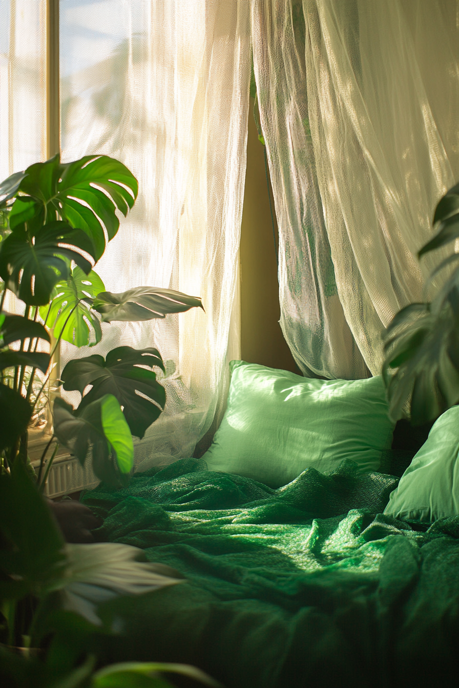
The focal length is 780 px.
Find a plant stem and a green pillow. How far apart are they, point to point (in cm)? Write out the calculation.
Plant stem: at (52, 352), depth ≈ 217.2 cm
Green pillow: at (298, 425), depth ≈ 296.0 cm
Difference in the image plane ≈ 80.6 cm
Depth difference = 296.0 − 217.2 = 78.8 cm
Straight-line distance = √(difference in the image plane² + depth difference²) = √(80.6² + 78.8²) = 112.7 cm
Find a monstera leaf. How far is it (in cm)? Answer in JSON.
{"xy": [78, 195], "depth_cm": 229.9}
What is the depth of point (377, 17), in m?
2.752
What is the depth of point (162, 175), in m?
3.032
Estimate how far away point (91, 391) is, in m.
2.283
